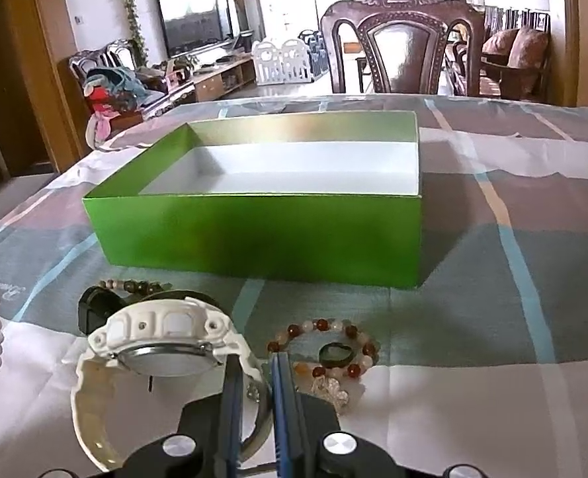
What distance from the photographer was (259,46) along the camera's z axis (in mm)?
4691

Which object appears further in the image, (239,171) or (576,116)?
(576,116)

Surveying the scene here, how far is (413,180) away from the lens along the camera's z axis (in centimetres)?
41.6

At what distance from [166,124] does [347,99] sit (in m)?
0.361

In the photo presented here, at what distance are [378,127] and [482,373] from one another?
0.289 m

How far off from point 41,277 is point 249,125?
284mm

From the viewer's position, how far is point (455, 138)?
0.507 m

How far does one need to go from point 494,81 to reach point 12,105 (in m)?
4.094

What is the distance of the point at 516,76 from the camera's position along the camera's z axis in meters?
2.194

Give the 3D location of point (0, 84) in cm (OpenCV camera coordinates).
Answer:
(-274.2, -153.8, 294.4)

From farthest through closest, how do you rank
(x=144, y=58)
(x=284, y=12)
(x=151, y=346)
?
1. (x=284, y=12)
2. (x=144, y=58)
3. (x=151, y=346)

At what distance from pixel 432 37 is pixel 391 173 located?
739 millimetres

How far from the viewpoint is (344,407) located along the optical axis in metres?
0.207

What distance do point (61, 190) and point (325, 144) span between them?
41.1 centimetres

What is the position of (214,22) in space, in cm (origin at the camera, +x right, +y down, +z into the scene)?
(-98.7, -287.5, 477.5)

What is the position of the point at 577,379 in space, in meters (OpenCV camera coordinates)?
(0.173, 0.080, 0.191)

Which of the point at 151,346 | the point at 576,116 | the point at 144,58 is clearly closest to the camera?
the point at 151,346

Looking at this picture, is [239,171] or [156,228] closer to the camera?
[156,228]

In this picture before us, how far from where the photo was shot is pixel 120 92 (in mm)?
2804

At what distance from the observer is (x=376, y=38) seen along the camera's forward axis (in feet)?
3.288

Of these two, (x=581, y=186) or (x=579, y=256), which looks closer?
(x=579, y=256)

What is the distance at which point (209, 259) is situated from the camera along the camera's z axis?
31.6 cm

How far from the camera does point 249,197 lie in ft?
0.889
